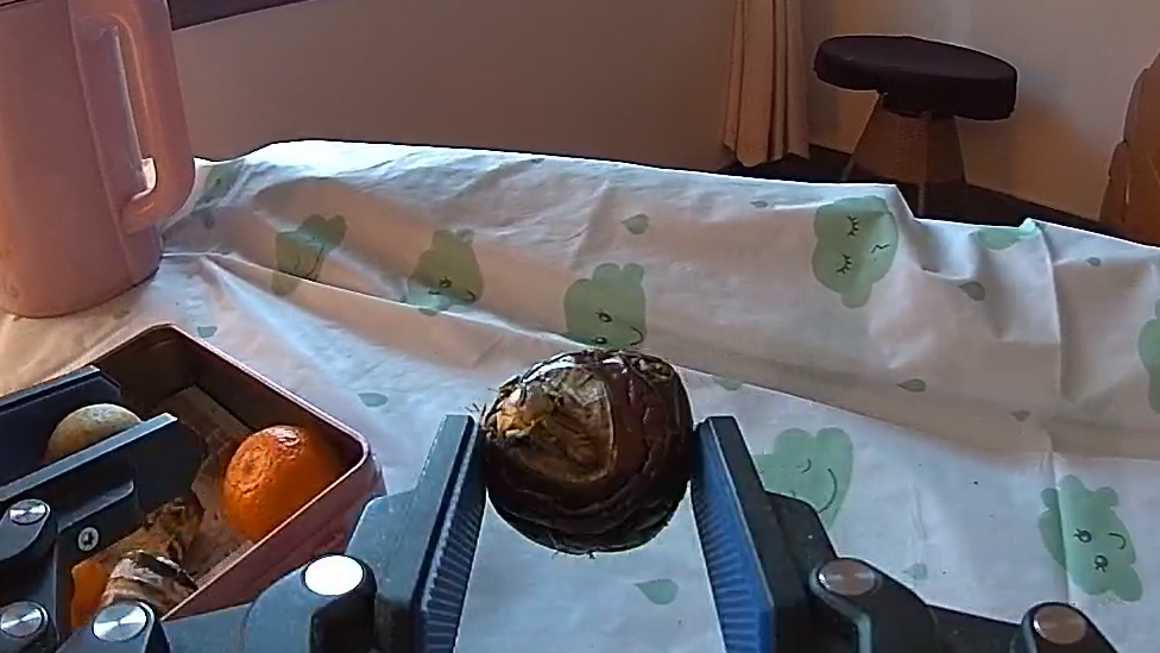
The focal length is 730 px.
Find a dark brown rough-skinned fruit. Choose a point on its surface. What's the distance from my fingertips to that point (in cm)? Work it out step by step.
Where the fingertips would meet: at (588, 447), depth ≈ 12.9 cm
Dark brown rough-skinned fruit: at (587, 463), depth ≈ 10.9 cm
Ahead = object depth - fingertip depth = 10.9 - 12.9 = -2.0 cm
Right of the fingertips ≈ 0.0 cm
Down from the fingertips ≈ -0.3 cm
Total distance = √(ahead² + right² + down²) = √((-2.0)² + 0.0² + (-0.3)²) = 2.0 cm
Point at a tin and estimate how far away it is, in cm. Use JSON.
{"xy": [322, 426], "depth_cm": 24.1}
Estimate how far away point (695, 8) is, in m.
2.102
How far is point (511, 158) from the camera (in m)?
0.424
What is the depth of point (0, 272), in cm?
37.3
